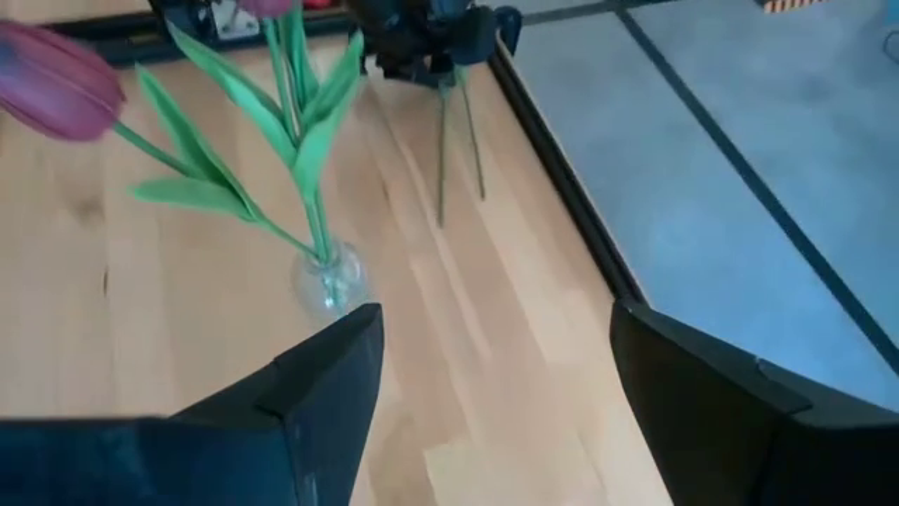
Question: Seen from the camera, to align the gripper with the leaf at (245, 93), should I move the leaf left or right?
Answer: right

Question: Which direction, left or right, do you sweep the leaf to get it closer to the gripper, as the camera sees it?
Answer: right

